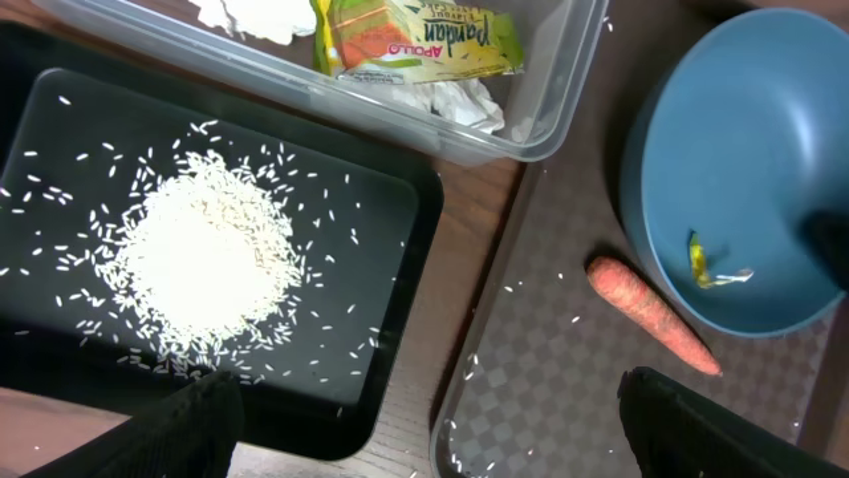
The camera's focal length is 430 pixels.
Should a rope on the carrot be pulled leftwards to centre it in the frame?
Options: yes | no
=> yes
Does a leftward nudge carry the black tray @ (134,108) away from the centre or toward the centre of the image?
Options: toward the centre | away from the centre
=> away from the centre
If this photo were flipped left to right, which half would the carrot appear in, right or left?
Options: right | left
=> left
